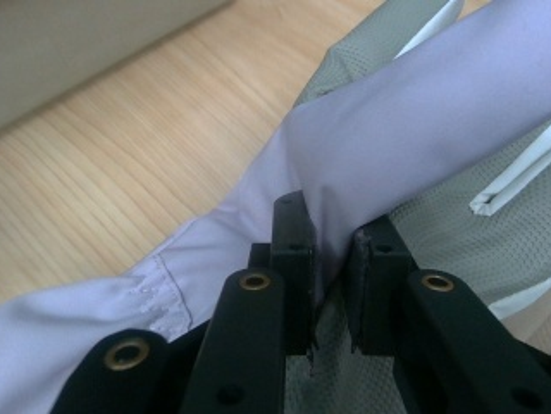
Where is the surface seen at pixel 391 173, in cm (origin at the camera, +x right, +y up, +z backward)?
(2.5, 0.7, -8.0)

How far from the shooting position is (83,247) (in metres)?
0.194

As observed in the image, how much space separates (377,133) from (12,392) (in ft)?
0.594

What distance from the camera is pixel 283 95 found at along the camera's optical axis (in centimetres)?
24.5

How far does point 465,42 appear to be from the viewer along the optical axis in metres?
0.076

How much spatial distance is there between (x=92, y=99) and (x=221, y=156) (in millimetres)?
94

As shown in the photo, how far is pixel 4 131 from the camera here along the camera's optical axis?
8.85 inches

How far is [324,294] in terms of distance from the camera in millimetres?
97

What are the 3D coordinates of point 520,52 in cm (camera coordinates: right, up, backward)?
(4.6, 2.9, -6.8)

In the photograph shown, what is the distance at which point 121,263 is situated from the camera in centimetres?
19.0

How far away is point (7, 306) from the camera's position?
0.176 metres

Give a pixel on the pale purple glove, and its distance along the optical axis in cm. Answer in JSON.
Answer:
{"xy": [439, 111], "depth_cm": 7.4}

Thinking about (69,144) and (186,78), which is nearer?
(69,144)

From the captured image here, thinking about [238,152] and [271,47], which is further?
[271,47]

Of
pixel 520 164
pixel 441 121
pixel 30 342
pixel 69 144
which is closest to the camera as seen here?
pixel 441 121

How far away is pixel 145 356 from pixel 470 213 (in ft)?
0.276

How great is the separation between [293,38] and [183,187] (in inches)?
5.60

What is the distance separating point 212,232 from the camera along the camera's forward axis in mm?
192
